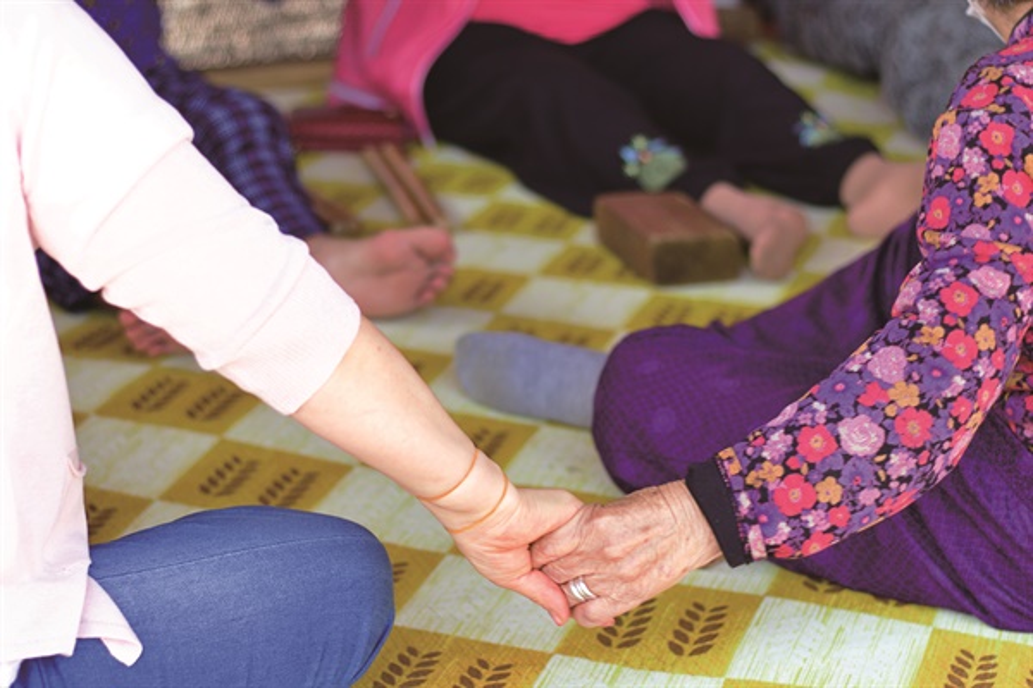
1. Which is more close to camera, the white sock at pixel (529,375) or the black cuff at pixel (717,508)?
black cuff
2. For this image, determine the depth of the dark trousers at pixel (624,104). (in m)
3.244
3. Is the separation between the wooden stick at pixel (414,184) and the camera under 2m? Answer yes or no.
no
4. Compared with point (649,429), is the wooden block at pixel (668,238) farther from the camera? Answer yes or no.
yes
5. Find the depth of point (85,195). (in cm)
180.9
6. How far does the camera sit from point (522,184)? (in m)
3.335
